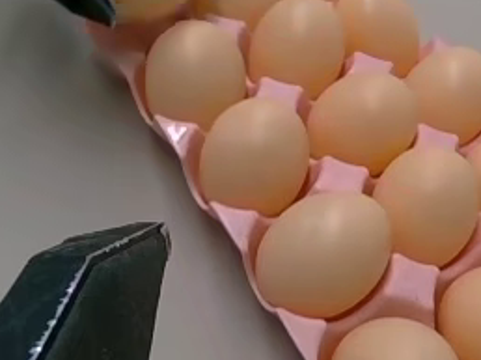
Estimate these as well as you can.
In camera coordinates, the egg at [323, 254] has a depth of 9 inches.
